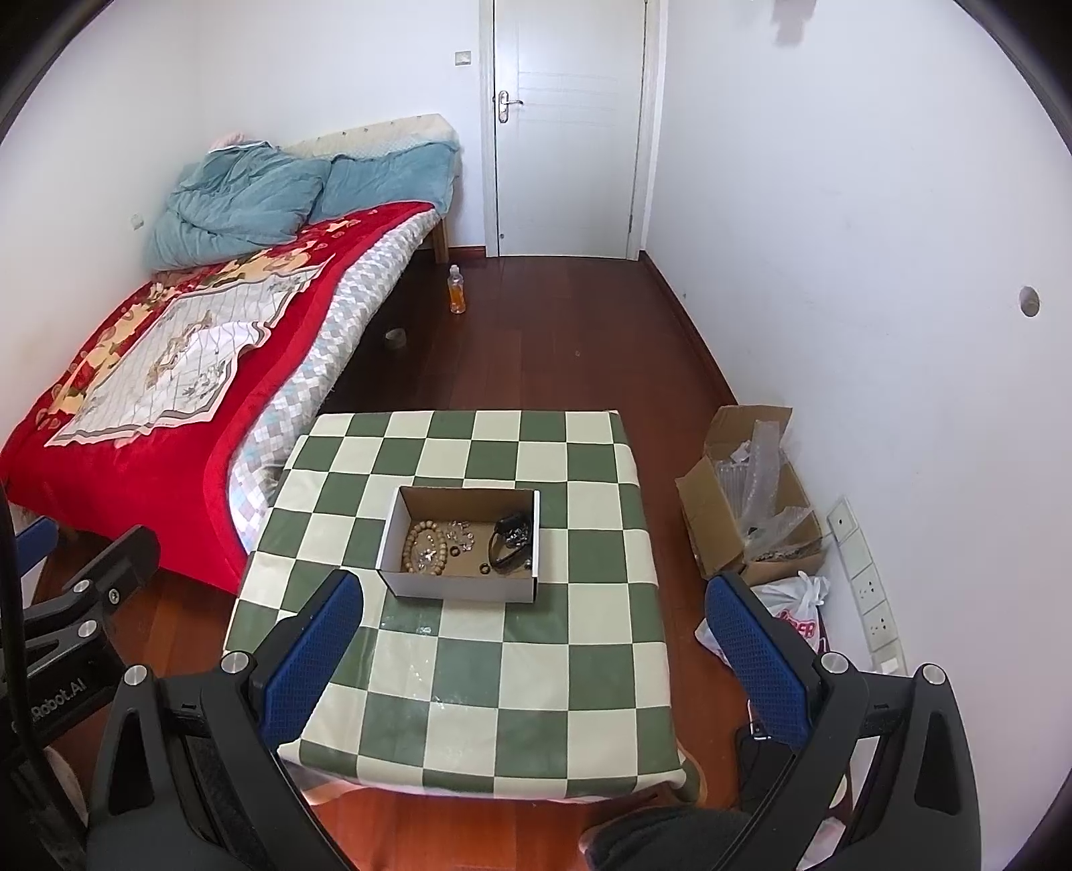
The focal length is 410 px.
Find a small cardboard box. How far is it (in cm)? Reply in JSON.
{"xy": [415, 503], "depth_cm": 52.8}
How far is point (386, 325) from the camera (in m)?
1.765
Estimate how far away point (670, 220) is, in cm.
178.5
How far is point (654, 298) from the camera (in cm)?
198.8
